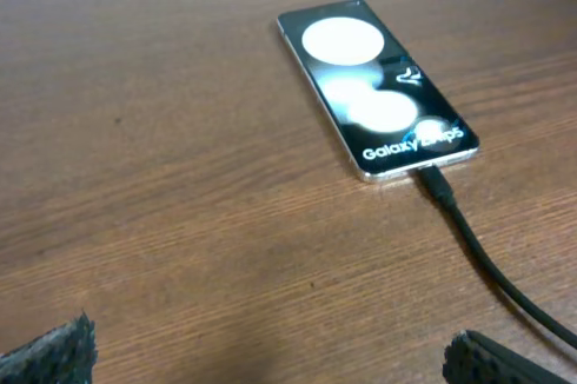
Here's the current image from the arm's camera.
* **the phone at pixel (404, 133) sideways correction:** 0.071 metres to the right
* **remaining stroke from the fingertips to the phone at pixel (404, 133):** 0.141 metres
